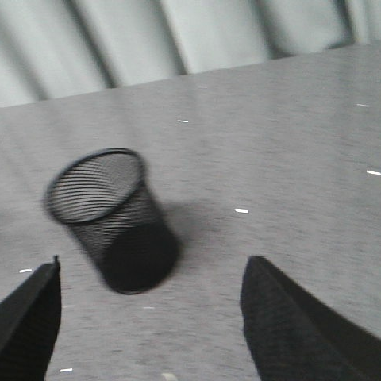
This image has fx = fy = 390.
What's the distance from my viewpoint to the bucket at (112,218)? Report lengths in cm. Number only. 28.2
need to line the fingers up with the bucket at (112,218), which way, left or right? left
